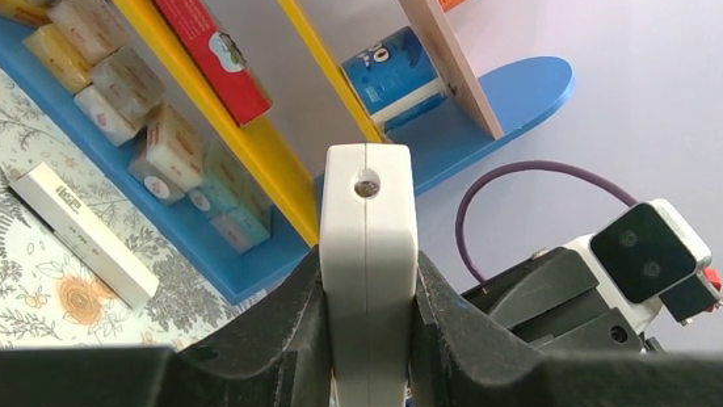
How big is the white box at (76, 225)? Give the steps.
Real size ≈ 14.8 cm
Edges: (26, 174), (147, 298)
Size in pixels = √((147 − 26)² + (298 − 174)²) = 173 px
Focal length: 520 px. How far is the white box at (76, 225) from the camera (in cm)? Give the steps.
Depth = focal length × real size / size in pixels = 520 × 14.8 / 173 = 44.5 cm
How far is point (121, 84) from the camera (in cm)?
56.8
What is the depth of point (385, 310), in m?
0.108
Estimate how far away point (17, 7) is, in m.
0.521
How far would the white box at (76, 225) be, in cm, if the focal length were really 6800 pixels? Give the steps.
Depth = focal length × real size / size in pixels = 6800 × 14.8 / 173 = 581.7 cm
